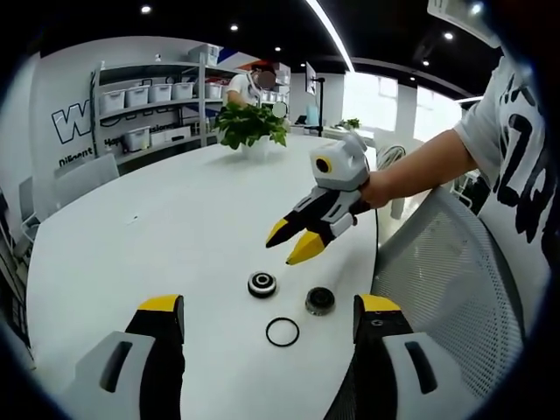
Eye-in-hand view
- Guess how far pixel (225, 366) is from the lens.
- 16.0 cm.
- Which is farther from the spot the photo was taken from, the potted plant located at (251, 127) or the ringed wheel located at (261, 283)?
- The potted plant.
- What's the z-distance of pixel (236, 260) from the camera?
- 32.3 cm.
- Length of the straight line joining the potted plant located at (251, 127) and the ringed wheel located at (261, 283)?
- 73.3 cm.
